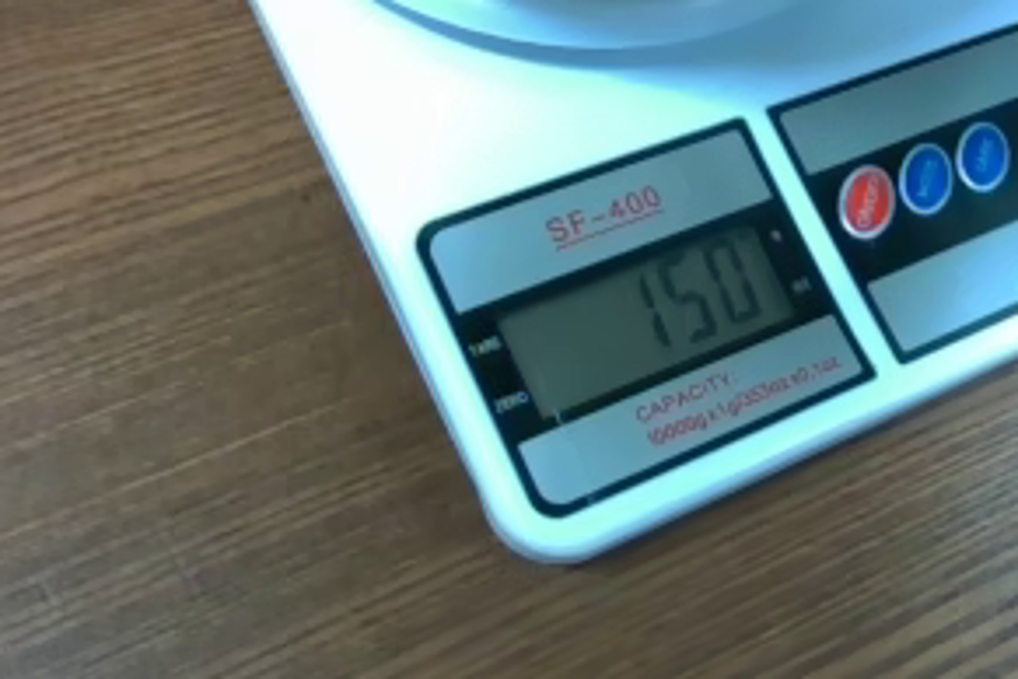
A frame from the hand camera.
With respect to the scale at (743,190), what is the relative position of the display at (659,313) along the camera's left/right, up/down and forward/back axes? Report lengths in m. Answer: Left 0.016 m, down 0.023 m, back 0.011 m.
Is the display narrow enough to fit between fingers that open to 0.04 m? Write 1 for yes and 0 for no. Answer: 1
